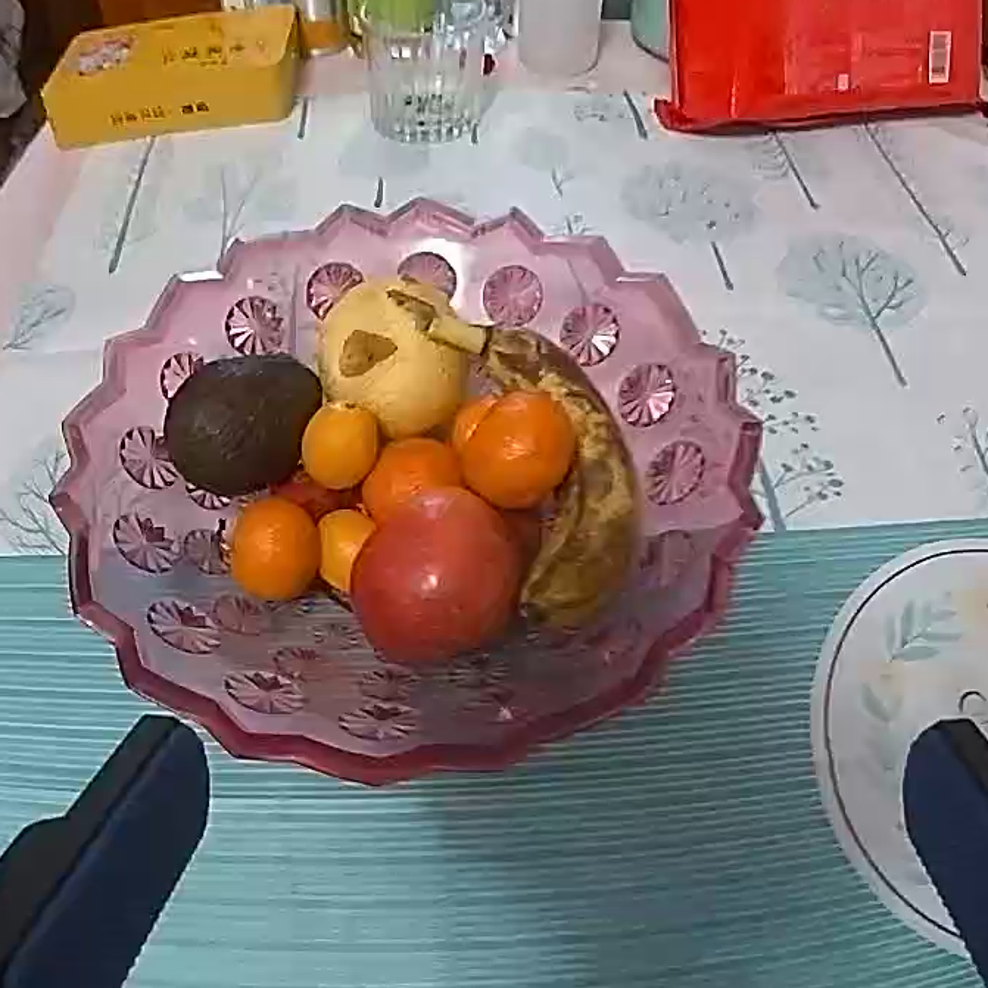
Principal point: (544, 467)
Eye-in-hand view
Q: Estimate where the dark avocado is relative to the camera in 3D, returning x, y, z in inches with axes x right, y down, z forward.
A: (-4.7, -0.9, 13.4)
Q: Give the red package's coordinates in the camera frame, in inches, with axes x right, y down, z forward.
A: (6.8, -12.4, 21.4)
